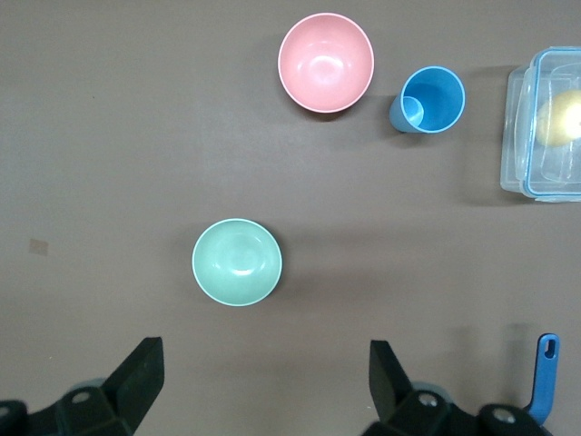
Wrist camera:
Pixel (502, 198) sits 563 millimetres from the camera.
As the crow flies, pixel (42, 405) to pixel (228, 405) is 323 millimetres.
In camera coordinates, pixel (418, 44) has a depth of 535 millimetres.
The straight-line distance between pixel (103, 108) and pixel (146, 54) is 108 millimetres.
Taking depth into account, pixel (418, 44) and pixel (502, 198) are 277 millimetres apart.
